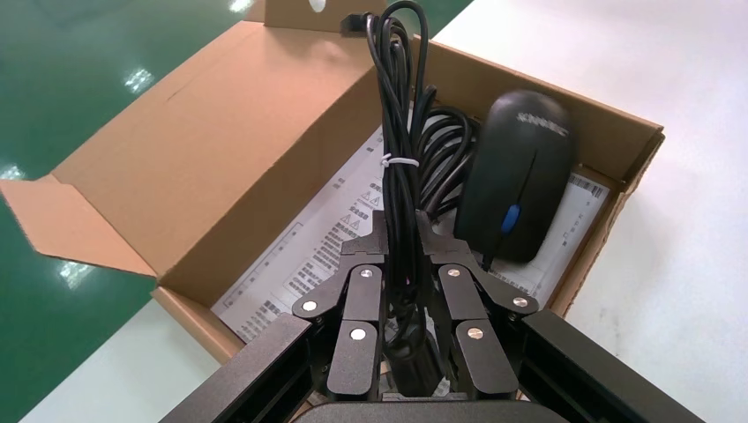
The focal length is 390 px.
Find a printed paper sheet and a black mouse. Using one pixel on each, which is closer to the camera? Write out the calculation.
Printed paper sheet: at (299, 256), depth ≈ 26.8 cm
Black mouse: at (519, 172), depth ≈ 21.4 cm
Compare the depths: 21.4 < 26.8
Closer: black mouse
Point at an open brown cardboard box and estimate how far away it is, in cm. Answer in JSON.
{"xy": [194, 185], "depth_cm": 25.9}
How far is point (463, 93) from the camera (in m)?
0.28
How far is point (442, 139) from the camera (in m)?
0.28
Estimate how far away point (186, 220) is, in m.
0.24
